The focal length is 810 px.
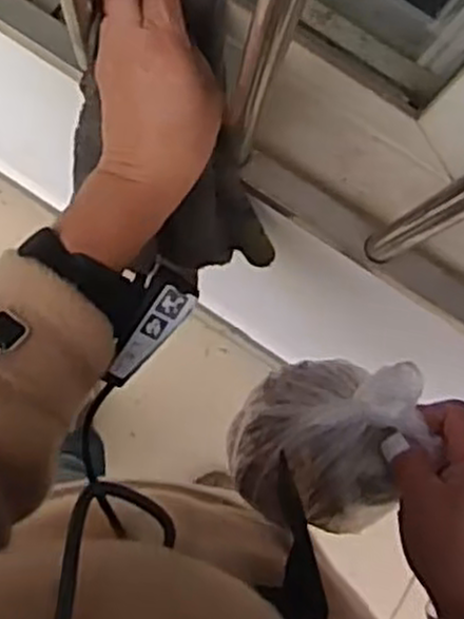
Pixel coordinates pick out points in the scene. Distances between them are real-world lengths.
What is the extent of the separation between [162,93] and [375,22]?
0.645 feet

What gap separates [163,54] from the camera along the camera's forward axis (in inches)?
16.49

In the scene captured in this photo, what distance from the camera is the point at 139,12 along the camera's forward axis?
1.403 ft

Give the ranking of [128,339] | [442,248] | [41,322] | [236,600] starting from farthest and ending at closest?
[442,248], [128,339], [41,322], [236,600]

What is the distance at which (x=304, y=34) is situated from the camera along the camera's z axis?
1.552 feet

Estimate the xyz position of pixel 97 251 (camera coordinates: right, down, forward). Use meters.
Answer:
(-0.074, -0.033, 0.445)

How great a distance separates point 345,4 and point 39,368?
32.3 centimetres

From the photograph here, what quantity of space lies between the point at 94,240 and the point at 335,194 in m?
0.191

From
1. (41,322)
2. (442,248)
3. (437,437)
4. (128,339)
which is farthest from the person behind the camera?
(442,248)

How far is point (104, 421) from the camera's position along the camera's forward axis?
1.391 metres

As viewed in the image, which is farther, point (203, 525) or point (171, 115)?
point (203, 525)

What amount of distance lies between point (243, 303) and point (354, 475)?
91.0cm

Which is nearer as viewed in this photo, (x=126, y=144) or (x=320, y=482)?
(x=126, y=144)

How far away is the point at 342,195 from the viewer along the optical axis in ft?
1.832

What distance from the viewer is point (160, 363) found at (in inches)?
55.61

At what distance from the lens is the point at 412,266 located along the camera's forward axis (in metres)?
0.525

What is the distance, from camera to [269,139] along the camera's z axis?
543 mm

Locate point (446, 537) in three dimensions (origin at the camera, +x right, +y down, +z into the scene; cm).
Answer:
(12.4, 12.8, 48.8)

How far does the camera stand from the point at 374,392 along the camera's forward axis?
1.702 ft

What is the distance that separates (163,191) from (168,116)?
0.142 ft

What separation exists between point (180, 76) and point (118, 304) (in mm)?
132

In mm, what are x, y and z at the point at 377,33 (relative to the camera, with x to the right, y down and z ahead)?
(102, -194, 542)

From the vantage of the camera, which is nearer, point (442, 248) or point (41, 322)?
point (41, 322)
